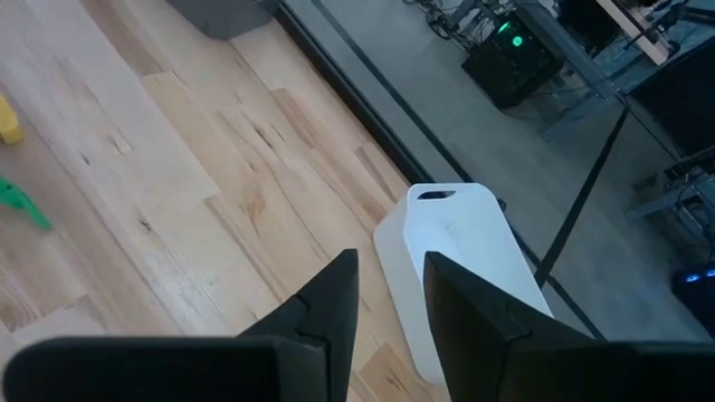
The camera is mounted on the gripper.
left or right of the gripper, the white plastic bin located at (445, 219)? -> Right.
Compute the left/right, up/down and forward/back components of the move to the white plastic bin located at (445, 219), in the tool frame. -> Right: 0.100 m / down: 0.130 m / forward: 0.334 m.
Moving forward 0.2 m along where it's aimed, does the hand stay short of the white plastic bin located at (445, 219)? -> Yes.
